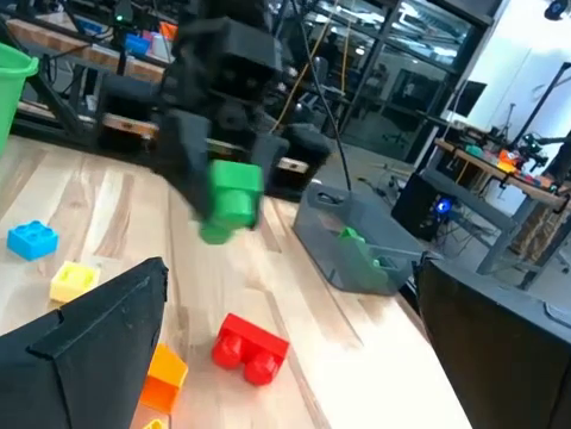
Which is closer to the camera if you compare the surface at (451, 137) and the surface at (2, 184)? -> The surface at (2, 184).
camera to the surface at (187, 297) distance pls -> 40.4 centimeters.
I'd like the distance from the camera to the surface at (324, 303). -> 49.8 centimeters.
